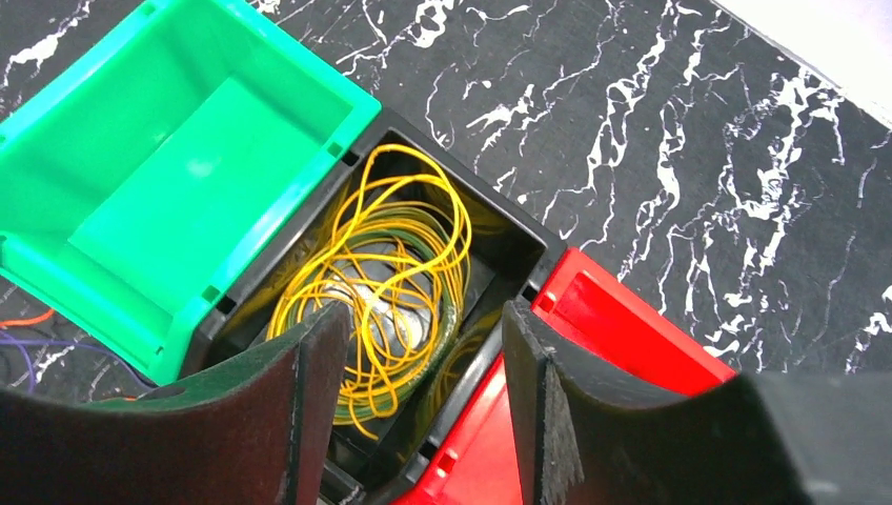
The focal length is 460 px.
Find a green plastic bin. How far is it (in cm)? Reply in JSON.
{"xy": [171, 147], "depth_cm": 28.2}
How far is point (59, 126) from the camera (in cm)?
20.9
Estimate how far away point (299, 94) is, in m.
0.261
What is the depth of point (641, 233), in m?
0.337
